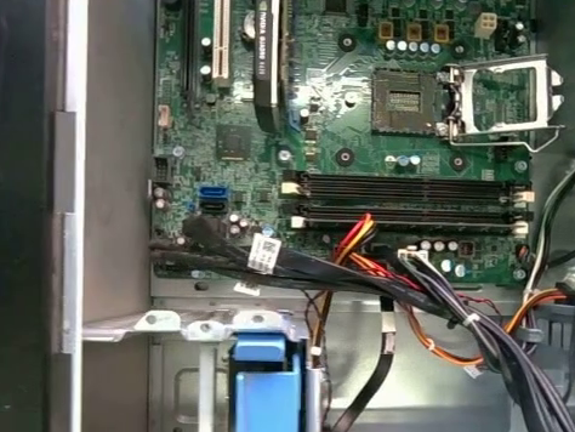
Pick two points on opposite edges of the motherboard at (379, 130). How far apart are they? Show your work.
Actual size ≈ 22.9 cm
Edges: (154, 122), (518, 136)
Size in pixels = √((518 − 154)² + (136 − 122)²) = 364 px
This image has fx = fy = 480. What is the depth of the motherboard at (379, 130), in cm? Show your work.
Depth = focal length × actual size ÷ size in pixels = 480 × 22.9 ÷ 364 = 30.2 cm
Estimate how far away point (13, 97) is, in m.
0.14
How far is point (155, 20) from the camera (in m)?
0.30
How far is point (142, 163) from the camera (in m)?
0.28
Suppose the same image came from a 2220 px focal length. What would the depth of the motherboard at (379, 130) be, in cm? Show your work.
Depth = focal length × actual size ÷ size in pixels = 2220 × 22.9 ÷ 364 = 139.7 cm
